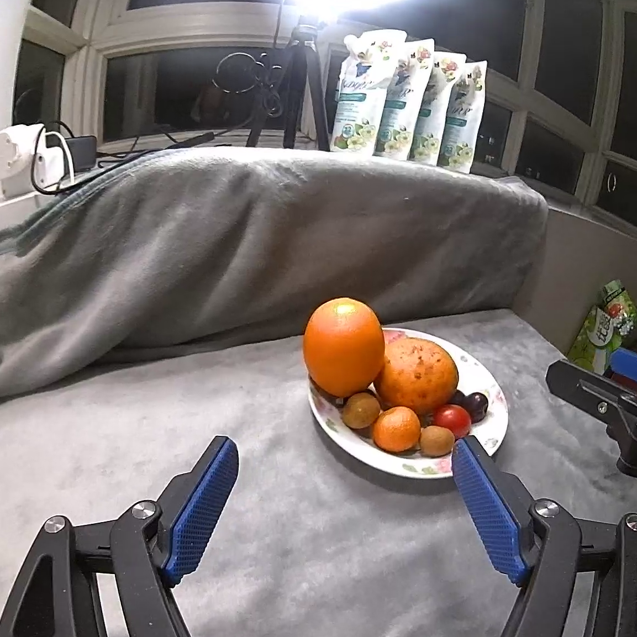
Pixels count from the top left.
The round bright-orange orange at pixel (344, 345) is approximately 6.3 centimetres in width.
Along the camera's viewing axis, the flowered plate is 23.4 centimetres out.
